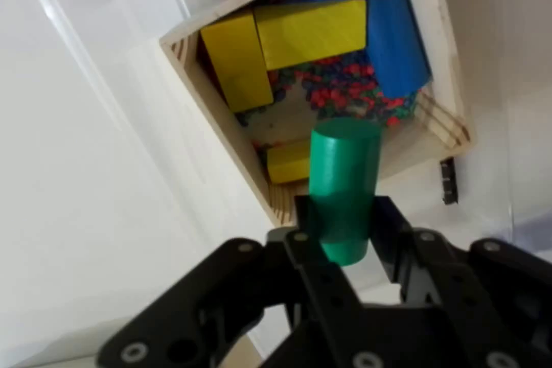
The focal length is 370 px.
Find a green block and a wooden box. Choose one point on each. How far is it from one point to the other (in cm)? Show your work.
Green block: pixel (345, 163), depth ≈ 14.7 cm
Wooden box: pixel (224, 130), depth ≈ 21.7 cm
Offset in the image plane ≈ 6.1 cm
Depth offset = 21.7 - 14.7 = 7.0 cm
Straight-line distance = sqrt(offset in the image plane^2 + depth offset^2) = sqrt(6.1^2 + 7.0^2) = 9.3 cm
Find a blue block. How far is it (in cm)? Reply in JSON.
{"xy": [397, 48], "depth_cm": 21.7}
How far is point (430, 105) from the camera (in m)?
0.240
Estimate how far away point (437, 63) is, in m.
0.223
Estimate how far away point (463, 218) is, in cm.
33.6
